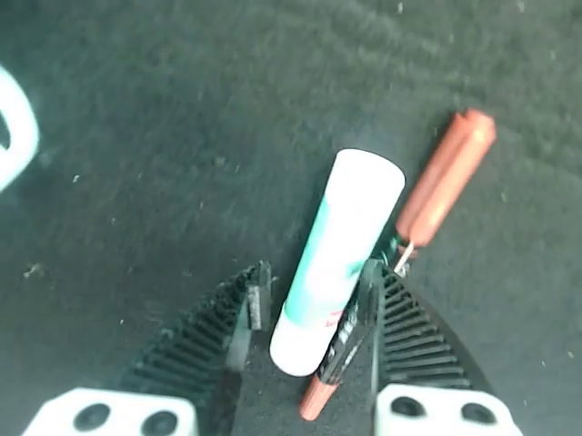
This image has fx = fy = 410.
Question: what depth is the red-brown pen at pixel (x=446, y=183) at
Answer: 5.0 in

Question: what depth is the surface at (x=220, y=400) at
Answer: 3.6 in

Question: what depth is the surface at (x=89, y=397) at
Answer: 3.0 in

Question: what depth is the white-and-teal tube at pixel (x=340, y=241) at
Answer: 5.2 in

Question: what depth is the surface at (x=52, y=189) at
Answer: 5.6 in

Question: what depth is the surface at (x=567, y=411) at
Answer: 7.2 in

